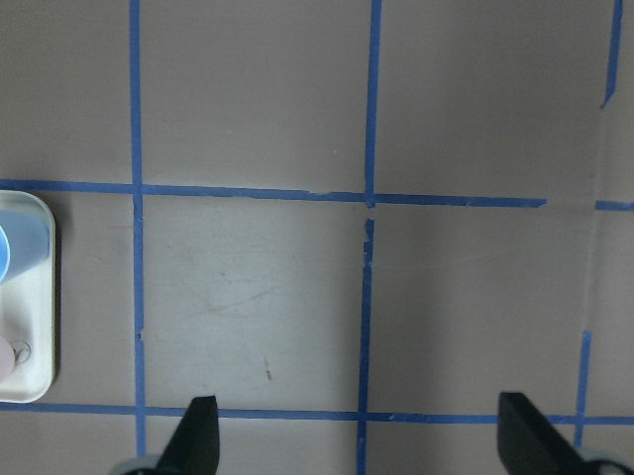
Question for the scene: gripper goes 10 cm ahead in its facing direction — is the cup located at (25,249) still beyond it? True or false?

True.

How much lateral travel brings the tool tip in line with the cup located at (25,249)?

28.7 cm to the left.

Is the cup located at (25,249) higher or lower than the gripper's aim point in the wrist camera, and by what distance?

1.8 cm up.

